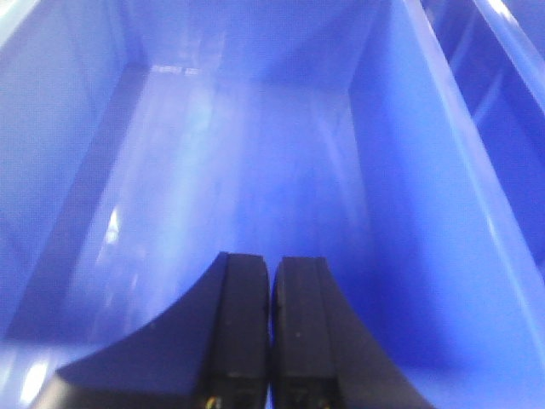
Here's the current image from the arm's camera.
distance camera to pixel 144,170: 449mm.
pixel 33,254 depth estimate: 361mm.
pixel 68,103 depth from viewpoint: 404mm.
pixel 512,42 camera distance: 403mm.
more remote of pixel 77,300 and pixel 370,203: Pixel 370,203.
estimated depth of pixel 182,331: 80mm.
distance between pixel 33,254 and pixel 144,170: 134mm.
